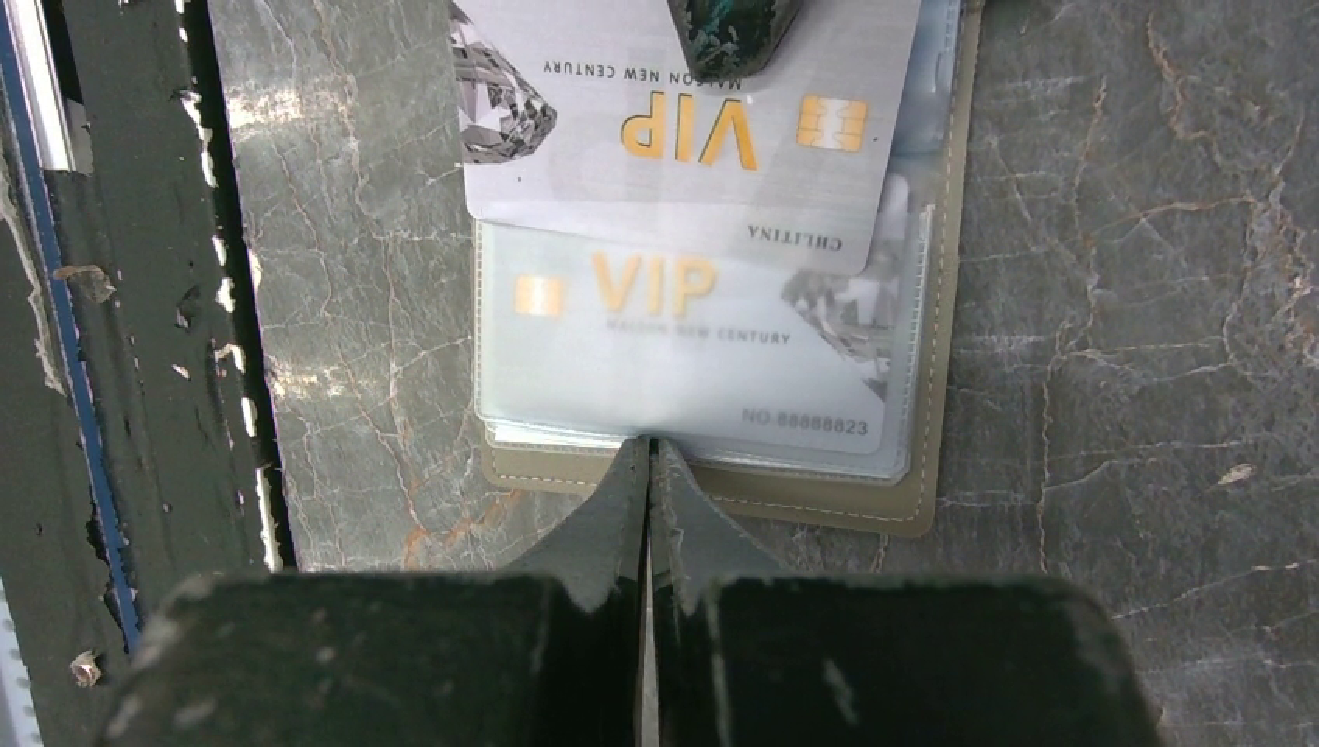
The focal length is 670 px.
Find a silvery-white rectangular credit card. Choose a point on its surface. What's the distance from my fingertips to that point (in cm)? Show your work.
Where the fingertips would meet: at (649, 451), depth: about 15.0 cm
Silvery-white rectangular credit card: at (619, 154), depth: about 13.2 cm
Ahead = object depth - fingertip depth = 13.2 - 15.0 = -1.8 cm
Right of the fingertips: about -0.6 cm
Down from the fingertips: about -6.0 cm
Straight-line distance = sqrt(ahead^2 + right^2 + down^2) = sqrt((-1.8)^2 + (-0.6)^2 + (-6.0)^2) = 6.3 cm
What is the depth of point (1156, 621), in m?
0.135
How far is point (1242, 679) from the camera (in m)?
0.133
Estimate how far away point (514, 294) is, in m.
0.146
